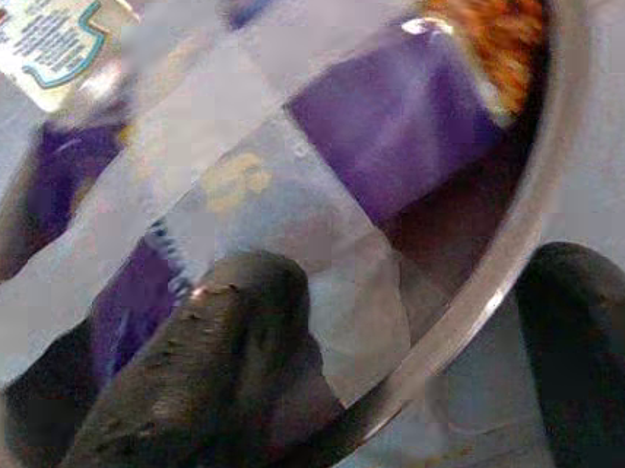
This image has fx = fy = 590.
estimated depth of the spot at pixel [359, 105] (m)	0.103
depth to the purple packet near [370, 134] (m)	0.102
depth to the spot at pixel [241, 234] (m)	0.112
